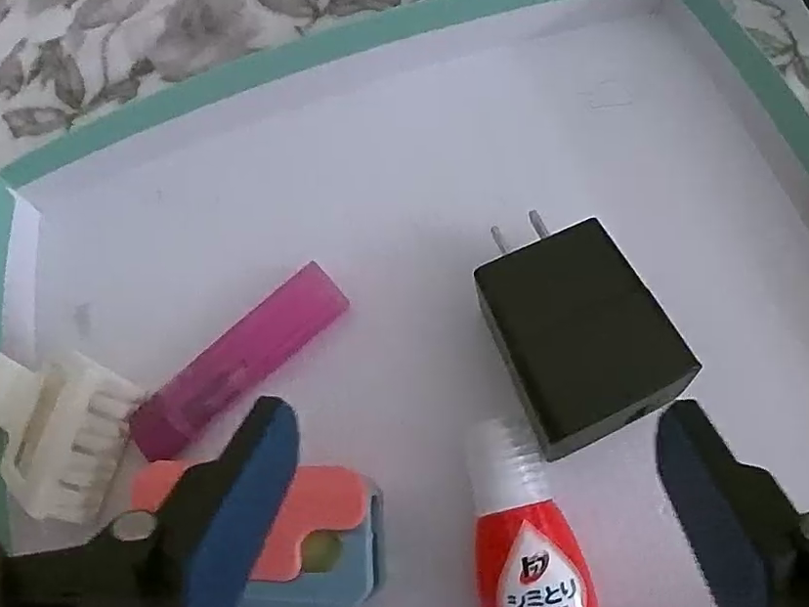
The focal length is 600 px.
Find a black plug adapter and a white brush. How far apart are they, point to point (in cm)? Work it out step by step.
Black plug adapter: at (581, 338), depth ≈ 14.3 cm
White brush: at (55, 425), depth ≈ 13.8 cm
Offset across the image ≈ 15.0 cm
Depth offset = 14.3 - 13.8 = 0.5 cm
Total distance = √(offset across the image² + depth offset²) = √(15.0² + 0.5²) = 15.0 cm
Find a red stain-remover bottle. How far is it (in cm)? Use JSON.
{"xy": [544, 592], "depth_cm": 12.3}
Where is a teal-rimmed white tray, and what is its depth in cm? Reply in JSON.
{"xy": [396, 127], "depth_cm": 21.3}
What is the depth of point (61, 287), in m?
0.195
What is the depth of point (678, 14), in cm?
22.0
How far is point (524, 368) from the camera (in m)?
0.141
